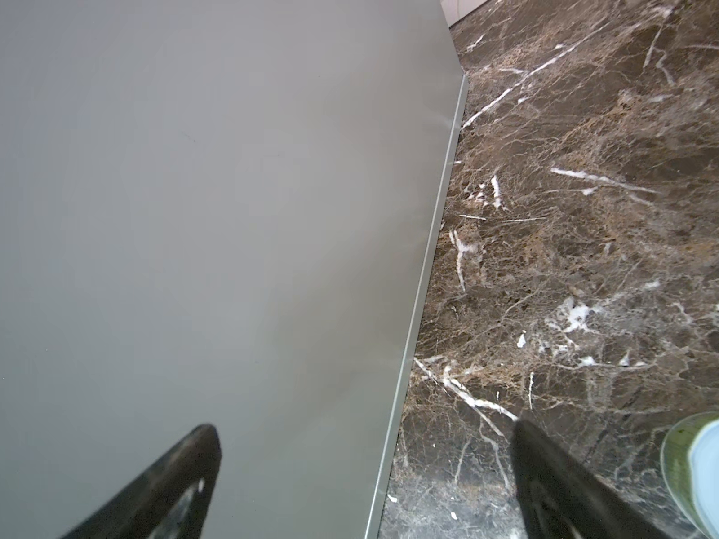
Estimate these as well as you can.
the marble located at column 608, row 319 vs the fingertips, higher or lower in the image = higher
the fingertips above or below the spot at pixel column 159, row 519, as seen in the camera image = above
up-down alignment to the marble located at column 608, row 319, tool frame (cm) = 6 down
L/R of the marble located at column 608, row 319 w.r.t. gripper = right
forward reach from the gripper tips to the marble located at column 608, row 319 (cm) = 13
